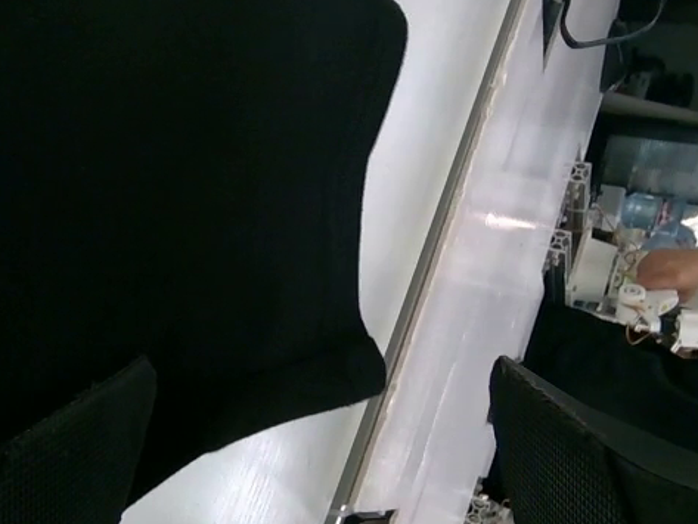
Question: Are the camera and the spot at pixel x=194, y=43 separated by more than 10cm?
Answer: yes

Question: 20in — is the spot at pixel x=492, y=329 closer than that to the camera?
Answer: no

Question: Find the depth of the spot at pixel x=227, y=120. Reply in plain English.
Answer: The spot at pixel x=227, y=120 is at a depth of 16.6cm.

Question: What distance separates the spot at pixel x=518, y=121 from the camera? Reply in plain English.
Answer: The z-distance from the camera to the spot at pixel x=518, y=121 is 49.9cm.

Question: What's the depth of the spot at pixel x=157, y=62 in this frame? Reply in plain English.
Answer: The distance from the camera to the spot at pixel x=157, y=62 is 13.9cm.

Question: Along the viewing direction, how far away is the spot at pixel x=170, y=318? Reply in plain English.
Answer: The camera is separated from the spot at pixel x=170, y=318 by 16.1cm.

